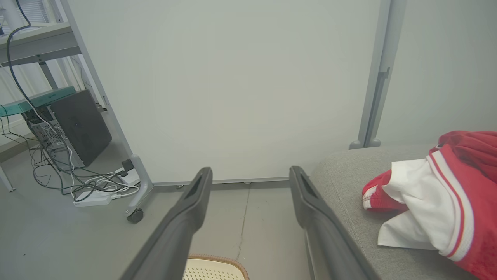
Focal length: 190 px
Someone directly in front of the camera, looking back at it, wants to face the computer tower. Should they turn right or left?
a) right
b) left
a
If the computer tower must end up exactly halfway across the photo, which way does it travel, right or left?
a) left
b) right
b
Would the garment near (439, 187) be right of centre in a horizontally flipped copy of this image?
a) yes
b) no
b
